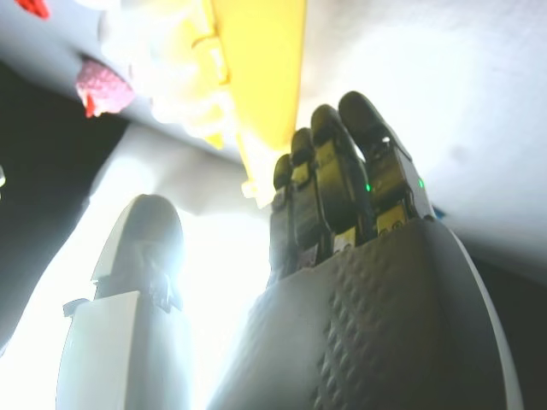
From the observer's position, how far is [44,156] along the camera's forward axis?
519mm

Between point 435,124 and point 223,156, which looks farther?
point 223,156

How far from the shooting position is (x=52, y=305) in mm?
401

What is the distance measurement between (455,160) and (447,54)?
9.6cm

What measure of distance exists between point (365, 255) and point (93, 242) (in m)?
0.492

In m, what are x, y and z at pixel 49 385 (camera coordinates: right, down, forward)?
(-0.329, 0.237, 0.368)

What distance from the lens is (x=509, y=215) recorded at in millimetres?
249

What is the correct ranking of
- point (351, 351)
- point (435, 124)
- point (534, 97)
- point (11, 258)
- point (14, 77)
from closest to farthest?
point (351, 351) < point (534, 97) < point (435, 124) < point (11, 258) < point (14, 77)

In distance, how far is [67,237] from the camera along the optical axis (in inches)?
17.31

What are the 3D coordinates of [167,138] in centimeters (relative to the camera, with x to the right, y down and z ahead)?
(-21.8, -13.3, 49.7)

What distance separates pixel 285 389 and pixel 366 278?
3.3cm

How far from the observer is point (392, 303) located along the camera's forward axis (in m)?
0.060

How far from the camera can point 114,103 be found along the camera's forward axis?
0.372 metres

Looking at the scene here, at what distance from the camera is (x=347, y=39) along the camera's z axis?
0.545 ft

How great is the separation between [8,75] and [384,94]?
0.755 m

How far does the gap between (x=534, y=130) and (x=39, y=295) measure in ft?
1.955

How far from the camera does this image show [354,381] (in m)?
0.058

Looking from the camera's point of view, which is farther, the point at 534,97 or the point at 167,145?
the point at 167,145

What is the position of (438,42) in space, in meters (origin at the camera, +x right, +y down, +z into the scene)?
(0.078, -0.089, 0.143)

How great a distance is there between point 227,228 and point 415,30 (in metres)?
0.364

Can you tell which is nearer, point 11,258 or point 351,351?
point 351,351

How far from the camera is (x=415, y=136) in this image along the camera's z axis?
0.214 m

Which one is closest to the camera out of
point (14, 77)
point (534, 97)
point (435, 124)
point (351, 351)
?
point (351, 351)
